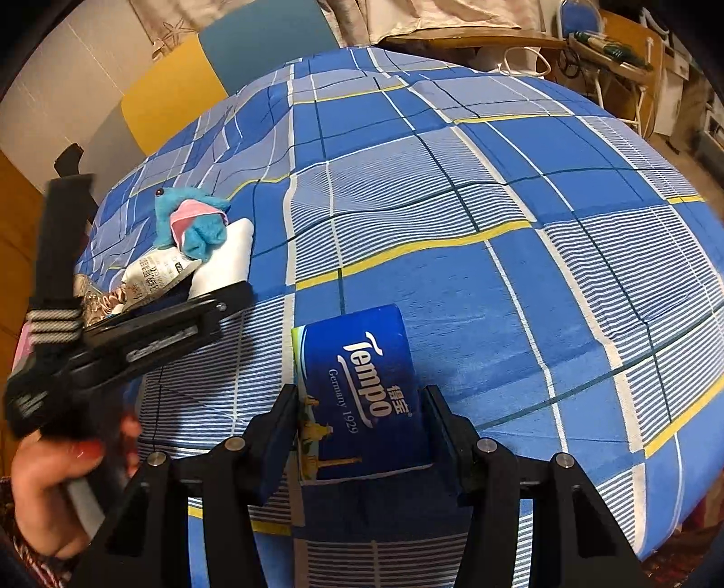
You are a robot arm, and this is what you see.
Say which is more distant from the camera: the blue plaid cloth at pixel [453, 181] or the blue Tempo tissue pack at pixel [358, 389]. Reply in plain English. Between the blue plaid cloth at pixel [453, 181] and the blue Tempo tissue pack at pixel [358, 389], the greater distance from the camera belongs to the blue plaid cloth.
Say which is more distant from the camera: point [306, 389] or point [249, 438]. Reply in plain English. Between point [306, 389] and point [249, 438], the greater distance from the camera belongs to point [306, 389].
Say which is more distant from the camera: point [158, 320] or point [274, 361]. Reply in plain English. Between point [158, 320] and point [274, 361], the greater distance from the camera belongs to point [274, 361].
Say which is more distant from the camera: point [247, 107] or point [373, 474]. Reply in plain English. Between point [247, 107] and point [373, 474], the greater distance from the camera belongs to point [247, 107].
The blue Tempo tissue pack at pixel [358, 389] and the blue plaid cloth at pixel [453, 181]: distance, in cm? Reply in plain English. Measured in 3D, the distance from the blue Tempo tissue pack at pixel [358, 389] to the blue plaid cloth at pixel [453, 181] is 16.7 cm.
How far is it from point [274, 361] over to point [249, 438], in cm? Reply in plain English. Measured point to point, point [274, 361] and point [249, 438] are 8.6 cm apart.
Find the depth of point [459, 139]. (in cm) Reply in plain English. The photo places point [459, 139] at a depth of 20.6 cm.
